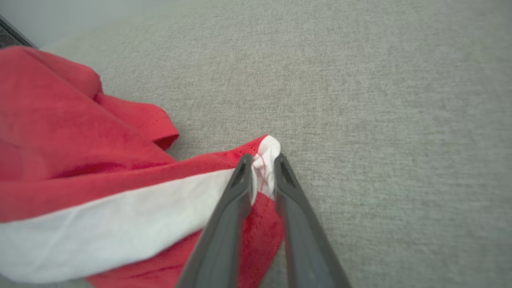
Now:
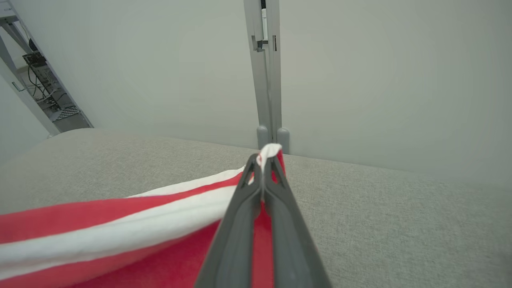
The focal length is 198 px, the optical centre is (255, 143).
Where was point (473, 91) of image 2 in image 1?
out of view
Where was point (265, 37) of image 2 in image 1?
out of view
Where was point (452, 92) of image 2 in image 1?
out of view
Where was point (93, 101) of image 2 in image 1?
[53, 36]
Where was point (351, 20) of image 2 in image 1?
out of view
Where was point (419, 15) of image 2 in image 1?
out of view
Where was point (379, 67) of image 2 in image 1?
out of view
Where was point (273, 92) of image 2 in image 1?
out of view
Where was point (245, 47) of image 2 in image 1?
out of view
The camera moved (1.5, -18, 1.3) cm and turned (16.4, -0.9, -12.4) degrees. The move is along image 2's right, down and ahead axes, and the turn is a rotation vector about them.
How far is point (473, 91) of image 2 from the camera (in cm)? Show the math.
Match in image 1: out of view, so can't triangulate
Estimated depth ≈ 39.2 cm
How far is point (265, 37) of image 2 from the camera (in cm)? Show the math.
Match in image 1: out of view, so can't triangulate
Estimated depth ≈ 47.7 cm
